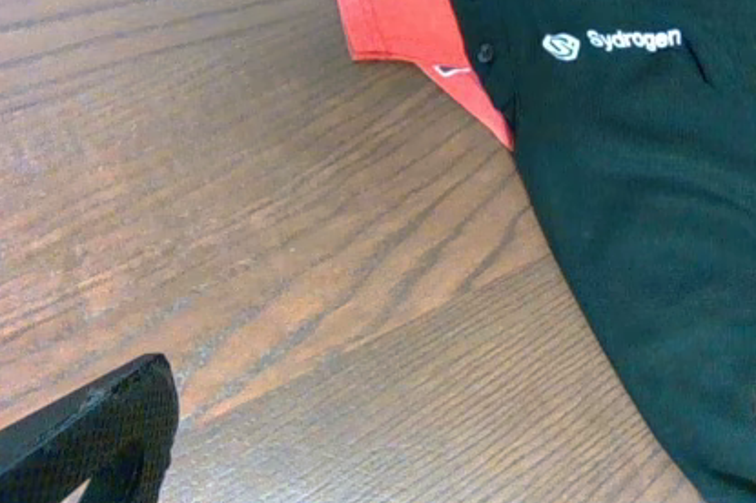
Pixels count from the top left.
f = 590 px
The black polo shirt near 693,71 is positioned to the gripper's right.
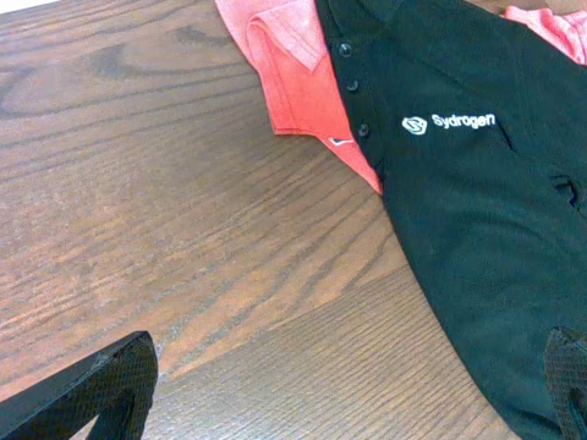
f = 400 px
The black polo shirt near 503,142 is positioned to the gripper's right.
